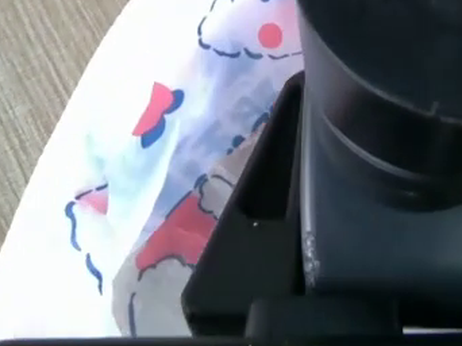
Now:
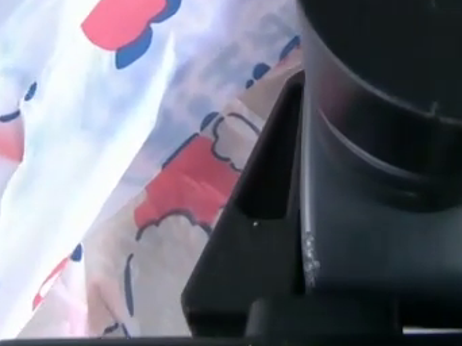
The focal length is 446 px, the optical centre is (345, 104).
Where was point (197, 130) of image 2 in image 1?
[191, 188]
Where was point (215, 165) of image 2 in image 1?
[201, 217]
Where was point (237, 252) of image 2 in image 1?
on the gripper
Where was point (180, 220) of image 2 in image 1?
[173, 263]
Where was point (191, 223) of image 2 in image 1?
[182, 265]
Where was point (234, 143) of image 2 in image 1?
[215, 199]
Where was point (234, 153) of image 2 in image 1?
[215, 206]
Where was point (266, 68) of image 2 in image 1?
[242, 139]
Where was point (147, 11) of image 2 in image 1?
[157, 105]
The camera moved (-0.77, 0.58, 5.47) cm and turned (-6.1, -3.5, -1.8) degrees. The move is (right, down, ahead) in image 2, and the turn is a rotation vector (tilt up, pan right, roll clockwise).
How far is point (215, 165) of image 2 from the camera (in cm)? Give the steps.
Match in image 1: (201, 217)
Lens distortion: small
With the camera's turn undone = (201, 217) rotated by (6.1, 3.5, 1.8) degrees = (231, 162)
Disparity in x = 231 - 215 = 16 px
Pixels from centre = 231 - 345 = -114 px
Depth = (focal length * move right - pixels from centre * move ahead) / disparity = (446 * (-0.77) - (-114) * 5.47) / 16 = (-343.42 - (-623.58)) / 16 = 280.16 / 16 = 17.5 cm
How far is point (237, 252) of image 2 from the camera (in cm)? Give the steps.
Match in image 1: it moves with the camera, so can't triangulate
Depth: about 7.6 cm
